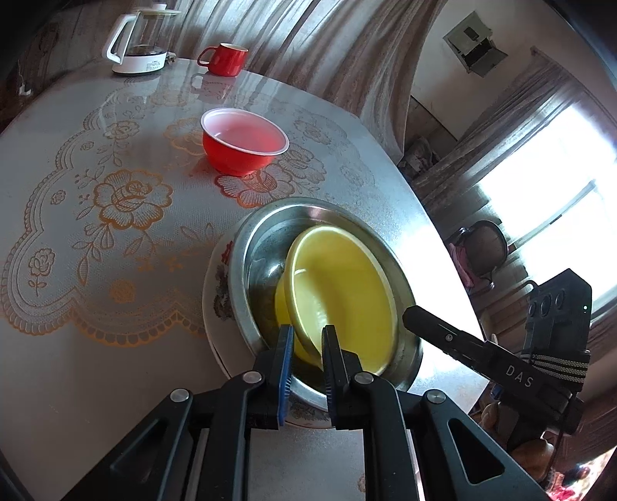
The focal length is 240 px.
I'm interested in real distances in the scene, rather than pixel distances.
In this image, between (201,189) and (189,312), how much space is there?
0.139 metres

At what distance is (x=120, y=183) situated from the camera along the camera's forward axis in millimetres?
179

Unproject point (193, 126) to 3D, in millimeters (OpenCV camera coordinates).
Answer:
(-167, -212, 276)

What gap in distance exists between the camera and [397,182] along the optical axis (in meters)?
0.562

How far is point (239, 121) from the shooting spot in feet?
0.873

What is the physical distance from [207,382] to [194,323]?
0.046 m

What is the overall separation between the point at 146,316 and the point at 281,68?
1.789 meters

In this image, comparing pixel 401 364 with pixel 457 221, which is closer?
pixel 401 364

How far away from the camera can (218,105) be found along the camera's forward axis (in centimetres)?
33.7

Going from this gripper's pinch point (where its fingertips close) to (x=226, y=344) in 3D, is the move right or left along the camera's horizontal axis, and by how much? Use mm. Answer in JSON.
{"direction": "left", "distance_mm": 49}

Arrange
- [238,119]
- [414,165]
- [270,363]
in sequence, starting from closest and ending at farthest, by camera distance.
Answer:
1. [270,363]
2. [238,119]
3. [414,165]

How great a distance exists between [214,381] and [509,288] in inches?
89.59

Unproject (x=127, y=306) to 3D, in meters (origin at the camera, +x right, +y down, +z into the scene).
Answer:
(-0.136, 0.028, 0.141)

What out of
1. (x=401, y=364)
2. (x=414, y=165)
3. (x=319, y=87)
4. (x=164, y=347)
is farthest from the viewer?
(x=414, y=165)

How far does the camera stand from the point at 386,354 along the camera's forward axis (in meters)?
0.171

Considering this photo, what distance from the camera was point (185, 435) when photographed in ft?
0.168

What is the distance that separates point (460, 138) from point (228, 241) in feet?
8.674

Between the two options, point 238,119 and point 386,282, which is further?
point 238,119

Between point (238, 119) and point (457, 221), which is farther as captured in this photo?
point (457, 221)

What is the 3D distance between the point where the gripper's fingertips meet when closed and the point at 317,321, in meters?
0.044

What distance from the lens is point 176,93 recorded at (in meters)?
0.298

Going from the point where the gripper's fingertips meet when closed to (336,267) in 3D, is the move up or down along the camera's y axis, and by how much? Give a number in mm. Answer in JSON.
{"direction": "up", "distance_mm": 37}

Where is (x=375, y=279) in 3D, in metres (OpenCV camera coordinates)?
(0.059, 0.008, 0.195)

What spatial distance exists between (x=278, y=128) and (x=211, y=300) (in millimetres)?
252

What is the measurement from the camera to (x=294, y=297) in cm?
13.0

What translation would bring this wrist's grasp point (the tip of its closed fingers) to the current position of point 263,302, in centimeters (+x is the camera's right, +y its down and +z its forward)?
(-2.8, -1.3, 2.2)

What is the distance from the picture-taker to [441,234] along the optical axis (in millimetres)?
2112
